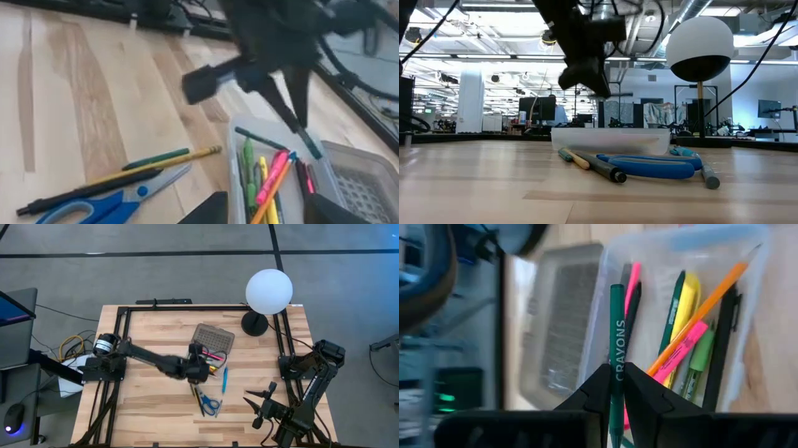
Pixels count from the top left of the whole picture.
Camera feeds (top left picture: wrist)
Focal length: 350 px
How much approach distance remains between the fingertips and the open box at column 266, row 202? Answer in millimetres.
241 millimetres.
